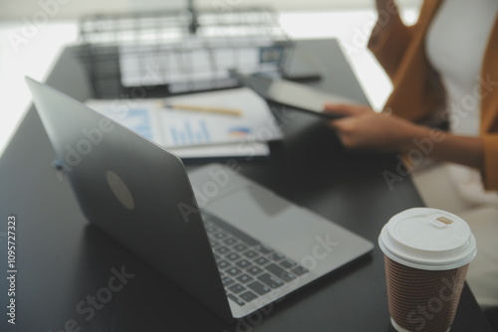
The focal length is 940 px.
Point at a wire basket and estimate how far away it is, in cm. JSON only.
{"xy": [179, 50], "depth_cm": 132.3}
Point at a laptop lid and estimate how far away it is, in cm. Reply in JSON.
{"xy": [131, 193], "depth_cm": 90.2}
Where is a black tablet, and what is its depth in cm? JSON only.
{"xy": [292, 93], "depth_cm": 122.1}
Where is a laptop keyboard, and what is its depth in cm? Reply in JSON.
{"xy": [247, 262], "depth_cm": 93.6}
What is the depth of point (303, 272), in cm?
92.6
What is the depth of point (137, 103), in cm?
125.6
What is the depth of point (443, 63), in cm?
133.1
